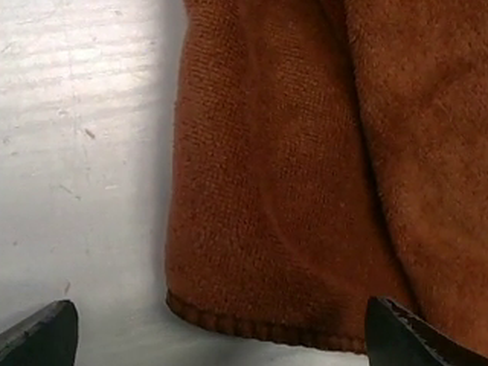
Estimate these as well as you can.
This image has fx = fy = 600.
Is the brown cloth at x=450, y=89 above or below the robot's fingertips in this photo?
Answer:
In the photo, the brown cloth at x=450, y=89 is above the robot's fingertips.
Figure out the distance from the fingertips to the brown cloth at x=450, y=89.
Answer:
Estimated at 8.4 centimetres.
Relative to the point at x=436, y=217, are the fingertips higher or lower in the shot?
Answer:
The fingertips are lower in the shot.
